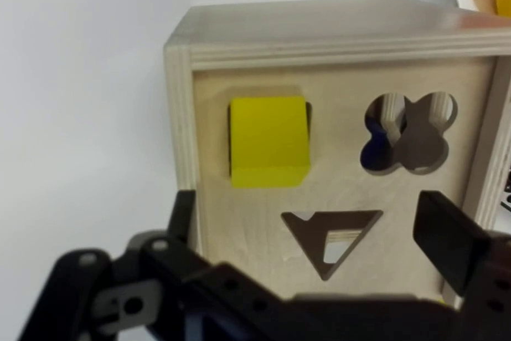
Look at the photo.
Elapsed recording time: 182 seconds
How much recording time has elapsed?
182 seconds
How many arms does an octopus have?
Eight
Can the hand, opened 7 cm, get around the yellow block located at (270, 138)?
Yes.
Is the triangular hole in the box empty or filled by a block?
Empty
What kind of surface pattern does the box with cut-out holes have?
Light wood grain
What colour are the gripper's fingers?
The gripper's fingers are black.
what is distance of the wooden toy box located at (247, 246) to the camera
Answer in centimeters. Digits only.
20
